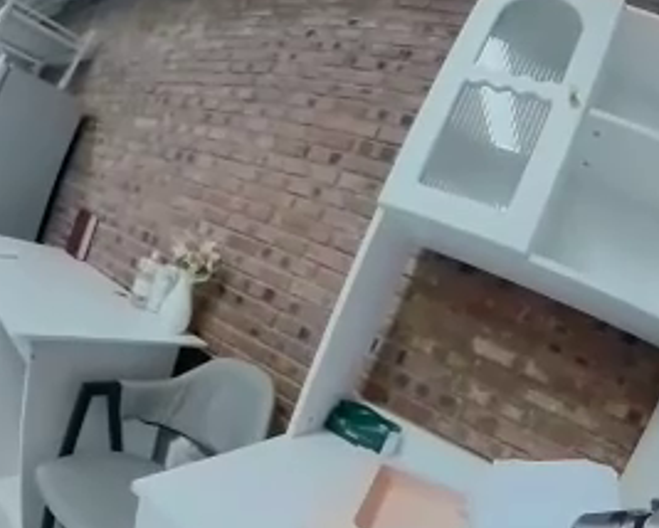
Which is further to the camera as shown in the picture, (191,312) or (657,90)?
(191,312)

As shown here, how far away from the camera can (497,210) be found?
0.62m

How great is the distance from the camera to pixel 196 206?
1.47 metres

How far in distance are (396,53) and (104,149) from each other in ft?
5.04

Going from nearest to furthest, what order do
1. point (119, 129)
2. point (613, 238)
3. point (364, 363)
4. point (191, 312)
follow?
point (613, 238), point (364, 363), point (191, 312), point (119, 129)

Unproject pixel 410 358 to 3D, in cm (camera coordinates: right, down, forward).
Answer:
(21.2, 25.0, 95.3)

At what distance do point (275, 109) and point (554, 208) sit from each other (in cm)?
105.1

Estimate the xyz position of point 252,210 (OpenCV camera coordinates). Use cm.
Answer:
(-25.8, -18.1, 132.1)

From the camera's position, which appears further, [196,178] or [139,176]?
[139,176]

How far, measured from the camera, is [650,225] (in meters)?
0.69

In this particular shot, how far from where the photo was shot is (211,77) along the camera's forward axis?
1.63 metres

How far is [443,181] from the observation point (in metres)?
0.70

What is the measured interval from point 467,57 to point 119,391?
3.823 feet

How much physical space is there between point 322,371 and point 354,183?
62.1 cm

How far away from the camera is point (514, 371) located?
0.82m

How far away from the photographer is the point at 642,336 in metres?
0.62

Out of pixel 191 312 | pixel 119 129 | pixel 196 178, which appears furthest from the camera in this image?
pixel 119 129

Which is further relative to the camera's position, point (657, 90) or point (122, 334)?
point (122, 334)

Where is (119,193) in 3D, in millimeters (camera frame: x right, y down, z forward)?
(-975, -352, 1751)

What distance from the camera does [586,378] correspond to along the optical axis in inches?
28.69

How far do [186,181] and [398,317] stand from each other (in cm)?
103.2

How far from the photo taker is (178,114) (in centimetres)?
166.6

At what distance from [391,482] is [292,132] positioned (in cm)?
114.0
